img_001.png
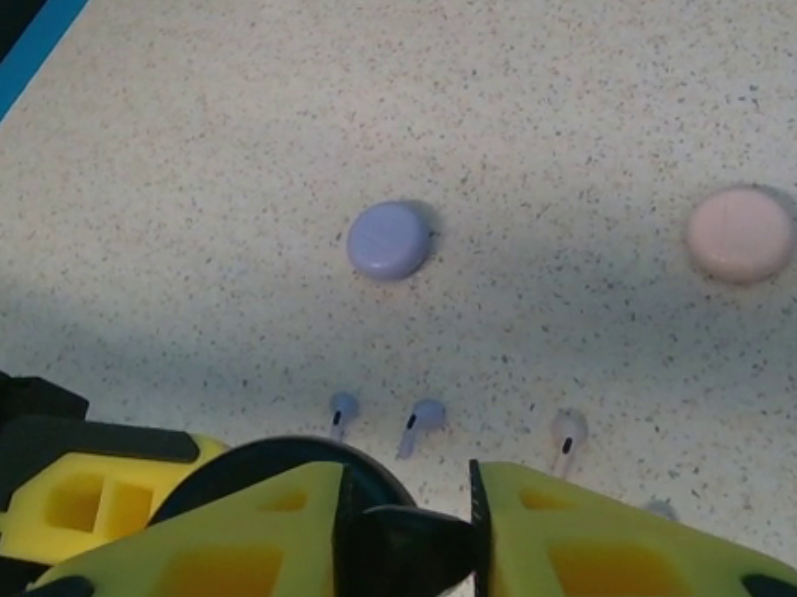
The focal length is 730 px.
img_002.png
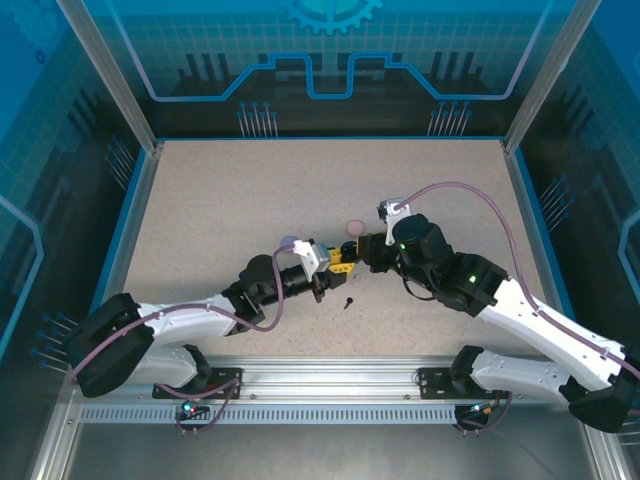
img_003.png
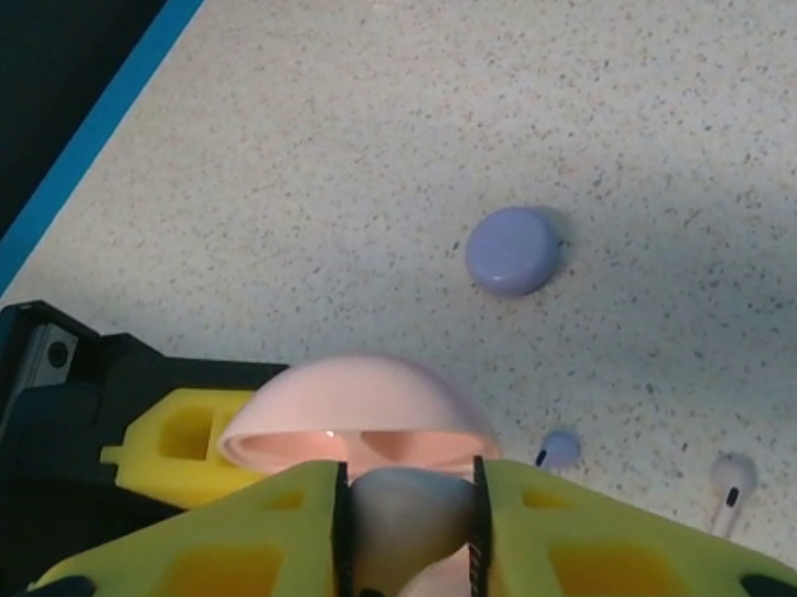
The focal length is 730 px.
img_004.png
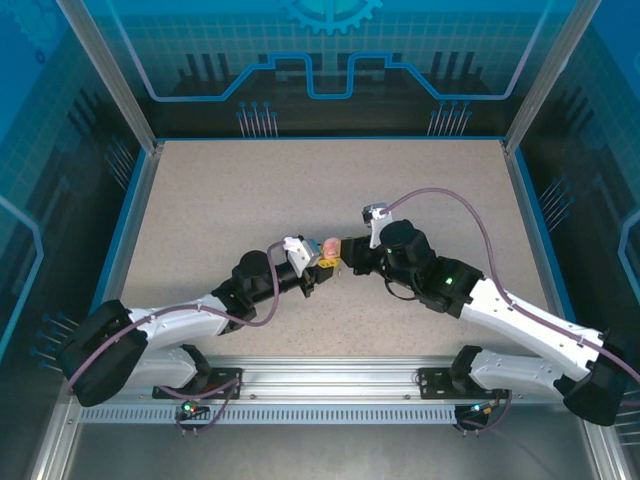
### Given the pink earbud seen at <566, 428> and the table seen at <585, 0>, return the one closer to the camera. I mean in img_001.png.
The pink earbud

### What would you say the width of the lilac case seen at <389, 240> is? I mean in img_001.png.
5.0 centimetres

